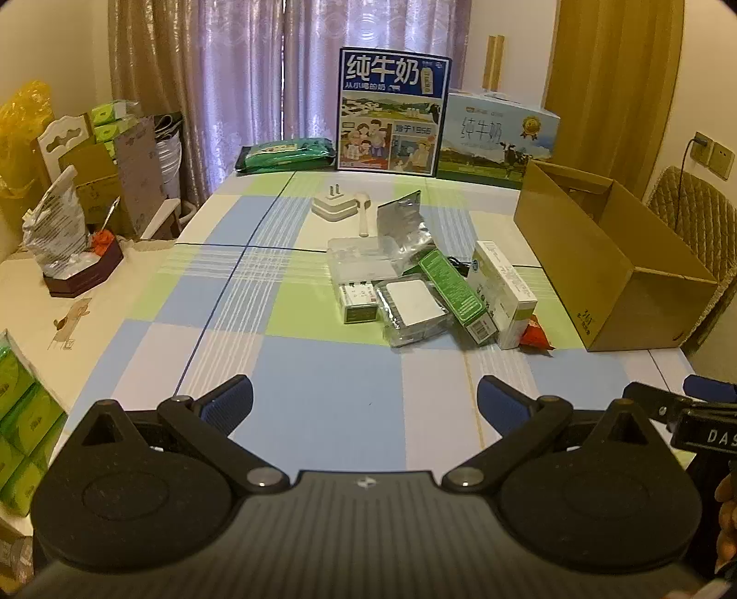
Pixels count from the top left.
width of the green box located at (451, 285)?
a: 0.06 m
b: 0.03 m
b: 0.03 m
